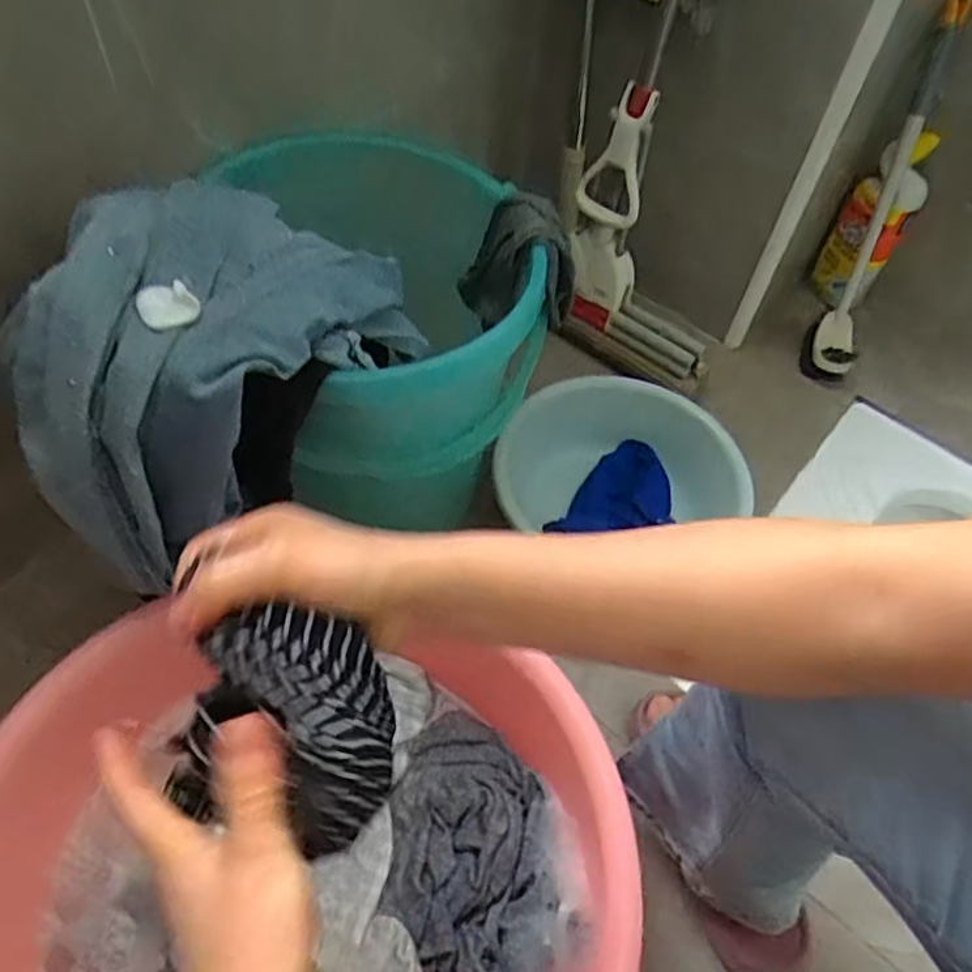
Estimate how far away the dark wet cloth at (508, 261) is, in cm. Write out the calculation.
Edges: (549, 200), (550, 329)
Real span ≈ 12.0 cm
Span in pixels = sqrt((550 - 549)^2 + (329 - 200)^2) = 129 px
Focal length ≈ 750 px
Depth = focal length * real span / span in pixels = 750 * 12.0 / 129 = 69.8 cm
